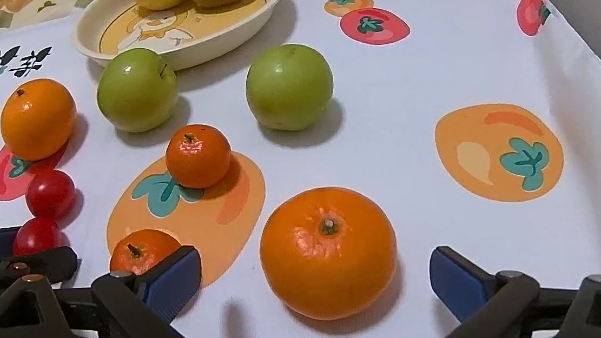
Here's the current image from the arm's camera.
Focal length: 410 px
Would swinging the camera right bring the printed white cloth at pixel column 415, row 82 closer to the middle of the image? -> yes
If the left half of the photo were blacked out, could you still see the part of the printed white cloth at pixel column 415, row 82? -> yes
